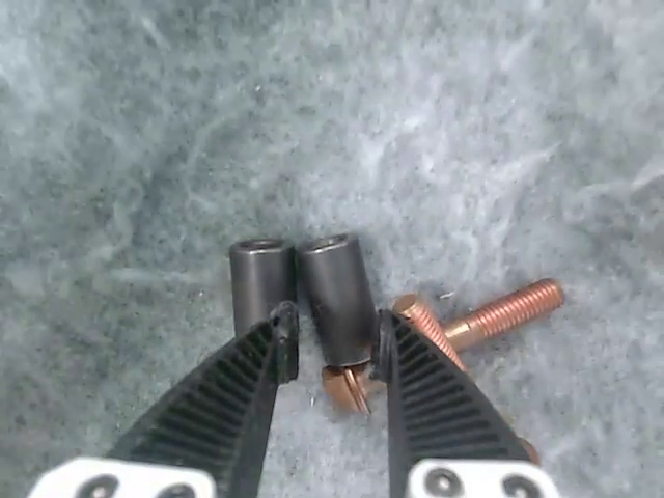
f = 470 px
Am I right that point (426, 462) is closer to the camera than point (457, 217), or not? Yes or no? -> Yes.
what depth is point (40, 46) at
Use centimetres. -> 12.9 centimeters.
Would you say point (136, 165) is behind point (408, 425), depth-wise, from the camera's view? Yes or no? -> Yes.
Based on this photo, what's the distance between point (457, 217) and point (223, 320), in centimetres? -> 7.6 centimeters.
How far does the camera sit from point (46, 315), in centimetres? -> 14.2 centimeters.
